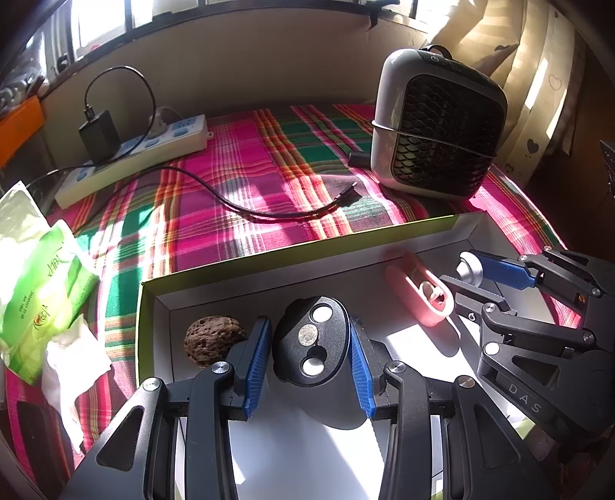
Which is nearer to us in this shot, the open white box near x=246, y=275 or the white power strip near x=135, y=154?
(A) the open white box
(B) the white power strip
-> A
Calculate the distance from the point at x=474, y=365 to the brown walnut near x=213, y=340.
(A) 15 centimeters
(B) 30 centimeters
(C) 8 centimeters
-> A
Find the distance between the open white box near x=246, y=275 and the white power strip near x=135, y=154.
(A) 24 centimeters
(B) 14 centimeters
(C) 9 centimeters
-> A
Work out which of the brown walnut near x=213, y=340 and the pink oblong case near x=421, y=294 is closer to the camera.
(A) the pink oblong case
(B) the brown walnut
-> B
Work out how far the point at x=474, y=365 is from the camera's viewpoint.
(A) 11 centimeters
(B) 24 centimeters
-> A
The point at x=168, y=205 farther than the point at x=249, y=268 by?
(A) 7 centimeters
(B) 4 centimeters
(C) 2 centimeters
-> A
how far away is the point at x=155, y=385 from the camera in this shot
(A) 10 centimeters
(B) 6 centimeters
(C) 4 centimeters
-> B
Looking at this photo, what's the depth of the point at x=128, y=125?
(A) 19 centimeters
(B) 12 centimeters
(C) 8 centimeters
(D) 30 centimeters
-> D
